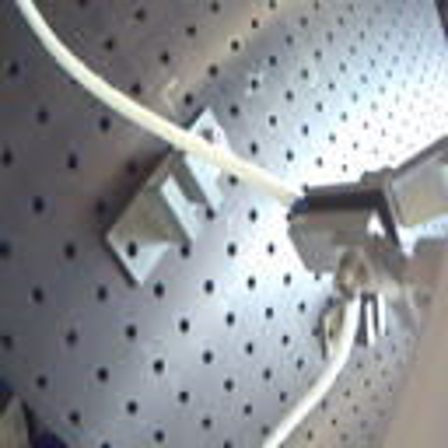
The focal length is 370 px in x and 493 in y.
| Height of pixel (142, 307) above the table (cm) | 0.0 |
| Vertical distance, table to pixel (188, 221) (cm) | 2.8 |
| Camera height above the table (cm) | 19.3 |
